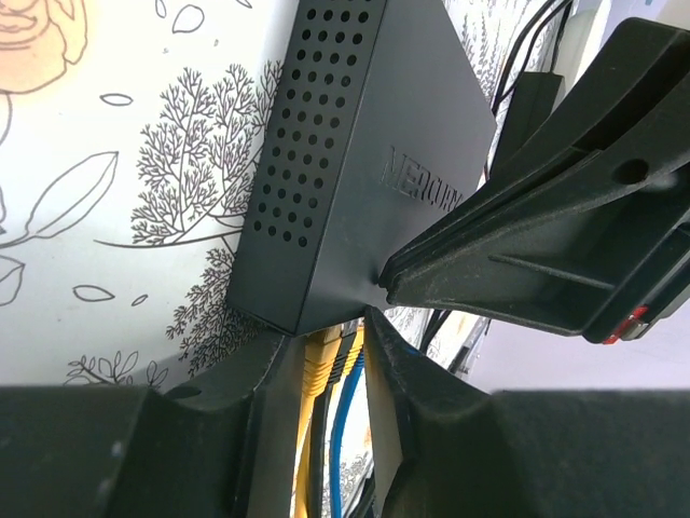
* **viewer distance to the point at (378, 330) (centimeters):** 11.4
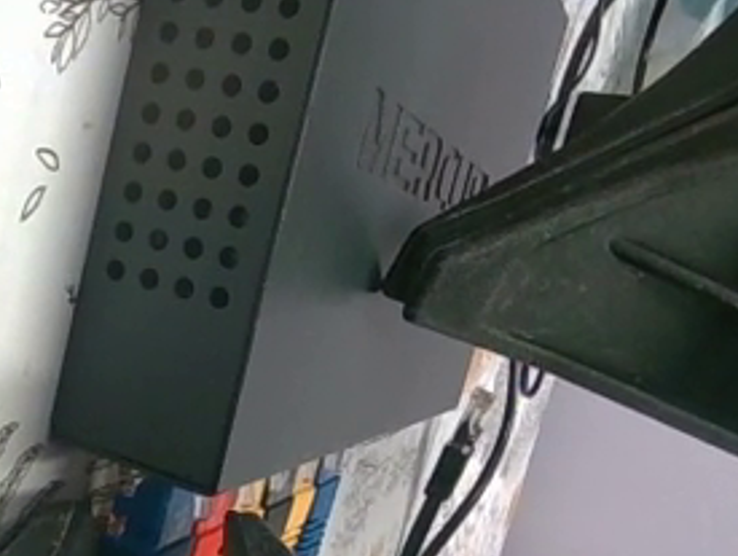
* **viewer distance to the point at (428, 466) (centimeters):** 40.4
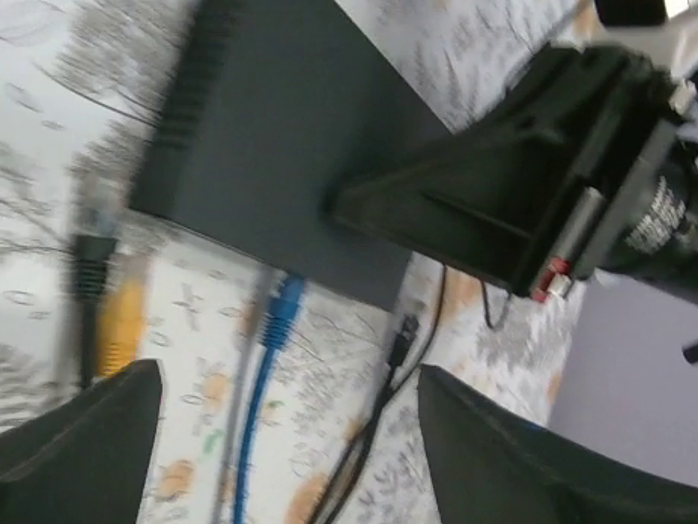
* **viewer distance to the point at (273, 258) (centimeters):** 22.7
